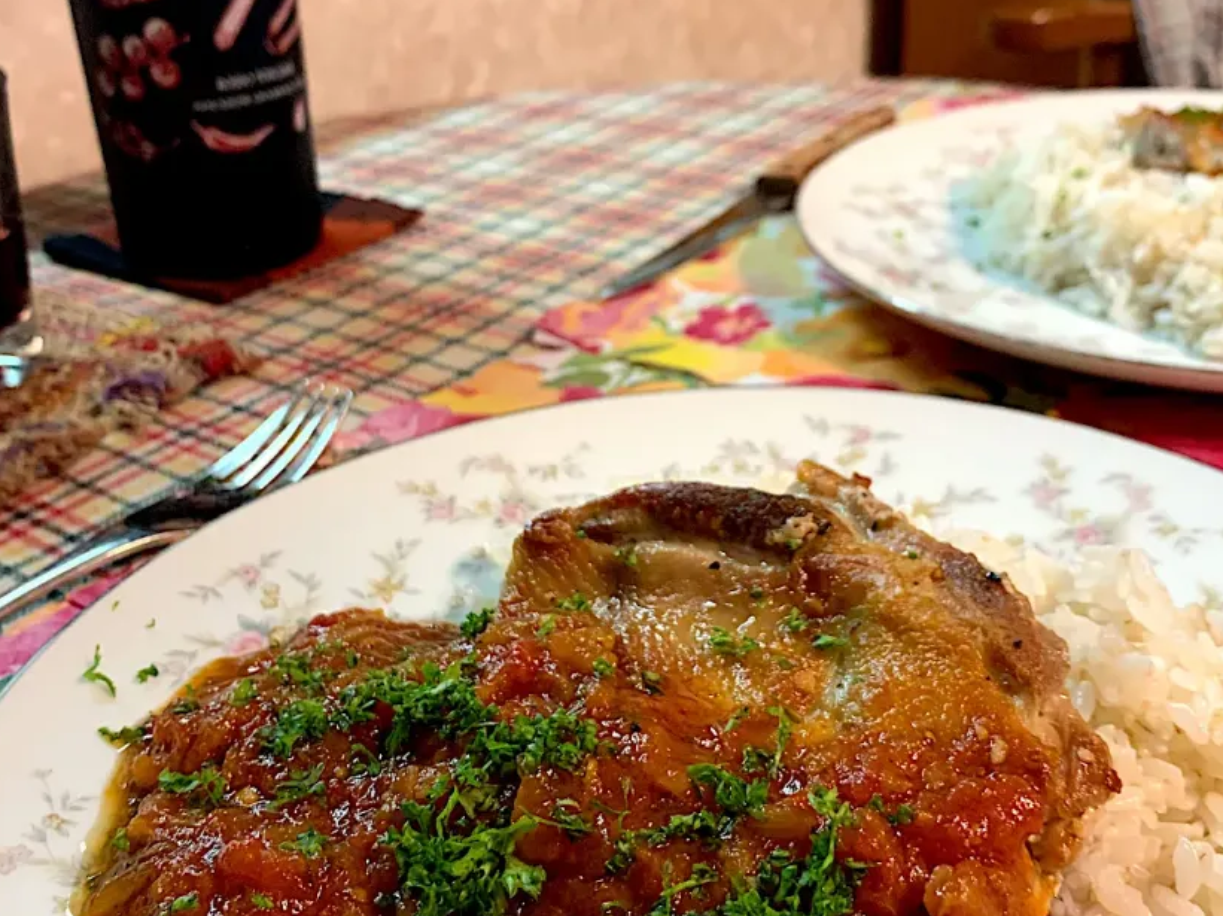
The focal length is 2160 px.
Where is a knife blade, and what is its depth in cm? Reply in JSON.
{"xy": [751, 201], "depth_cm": 75.6}
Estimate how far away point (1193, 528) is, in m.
0.539
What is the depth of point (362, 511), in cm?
55.6
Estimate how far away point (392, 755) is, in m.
0.470
